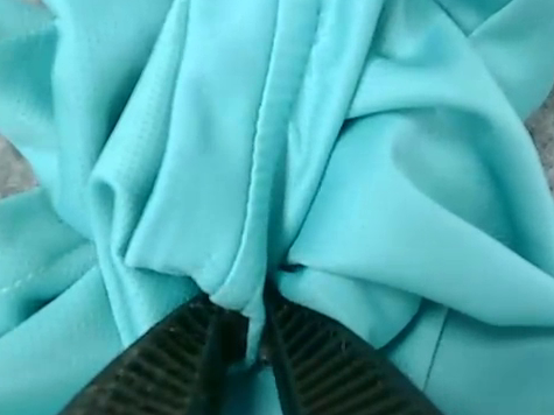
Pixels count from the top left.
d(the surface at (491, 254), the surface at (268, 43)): 63 mm.
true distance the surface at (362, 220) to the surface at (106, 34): 65 mm.
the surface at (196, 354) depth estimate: 100 mm.
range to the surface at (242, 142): 111 mm.
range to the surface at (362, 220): 109 mm.
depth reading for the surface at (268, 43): 110 mm.
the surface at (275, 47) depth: 109 mm.
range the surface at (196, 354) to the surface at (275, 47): 63 mm.
